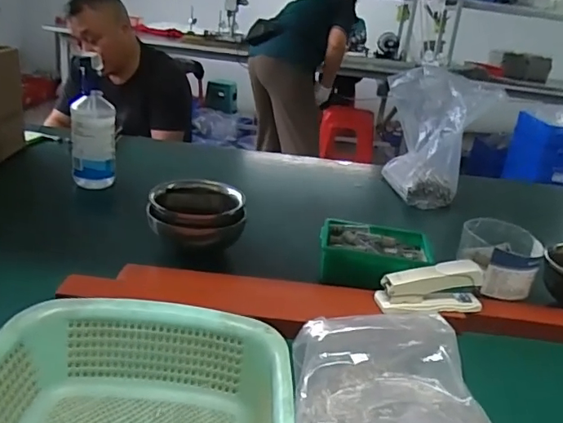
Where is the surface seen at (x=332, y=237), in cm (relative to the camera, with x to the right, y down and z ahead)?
(6.9, 3.5, 69.0)

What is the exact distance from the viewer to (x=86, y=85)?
0.78m

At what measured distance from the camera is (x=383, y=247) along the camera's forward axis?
679 mm

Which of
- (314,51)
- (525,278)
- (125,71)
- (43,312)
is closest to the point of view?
(43,312)

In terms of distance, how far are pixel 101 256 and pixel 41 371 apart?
663 mm

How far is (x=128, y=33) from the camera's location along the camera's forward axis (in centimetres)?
155.6

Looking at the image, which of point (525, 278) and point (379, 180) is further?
point (379, 180)

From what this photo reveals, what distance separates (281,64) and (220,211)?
1.78 meters

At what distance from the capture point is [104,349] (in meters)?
0.43

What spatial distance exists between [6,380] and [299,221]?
2.445 feet

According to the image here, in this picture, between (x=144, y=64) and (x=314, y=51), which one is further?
(x=314, y=51)

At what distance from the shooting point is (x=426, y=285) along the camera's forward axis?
58.0 cm

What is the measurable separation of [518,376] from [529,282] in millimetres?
150

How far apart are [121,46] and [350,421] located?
1.42 meters

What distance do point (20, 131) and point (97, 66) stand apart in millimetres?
264

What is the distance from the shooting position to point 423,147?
1014mm

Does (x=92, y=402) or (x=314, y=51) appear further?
(x=314, y=51)

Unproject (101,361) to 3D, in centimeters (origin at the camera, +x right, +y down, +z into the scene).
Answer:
(-15.3, 12.7, 43.6)

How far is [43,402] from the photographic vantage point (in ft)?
1.33

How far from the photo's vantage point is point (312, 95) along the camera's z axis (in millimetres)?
2395

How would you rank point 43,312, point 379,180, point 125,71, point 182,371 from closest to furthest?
point 43,312 → point 182,371 → point 379,180 → point 125,71

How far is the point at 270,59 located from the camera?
2328mm

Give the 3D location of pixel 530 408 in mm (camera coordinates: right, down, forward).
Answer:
(336, 266, 693)
